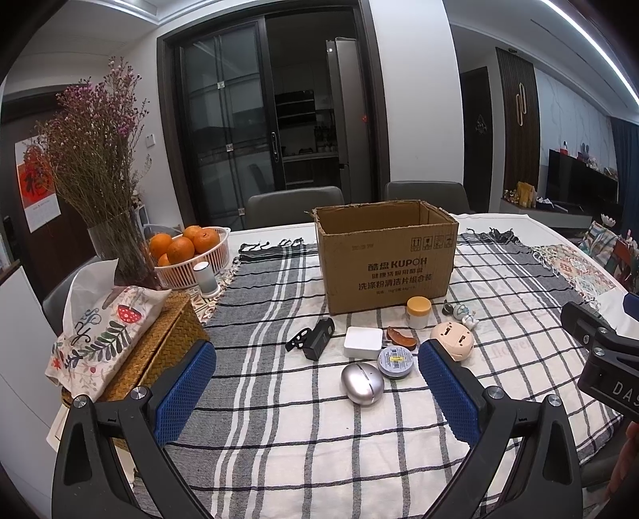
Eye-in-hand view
Figure out whether the spot at pixel (390, 434) or the spot at pixel (314, 294) is nearer the camera.
Answer:
The spot at pixel (390, 434)
Range to the spot at pixel (381, 218)?
Answer:
19.2 inches
quick q: the spot at pixel (264, 443) farther from cam than the spot at pixel (516, 171)?
Answer:
No
If you measured straight from the spot at pixel (317, 80) to the spot at pixel (390, 434) with a ruler, what would you get?
Answer:
152.5 inches
What distance is the spot at pixel (275, 470) from the camera at?
Answer:
8.0 inches
What is the depth value of the spot at pixel (317, 80)?
Answer:
108.6 inches
In the actual world, the spot at pixel (264, 443) is how far from the spot at pixel (381, 218)?
Answer:
17.6 inches
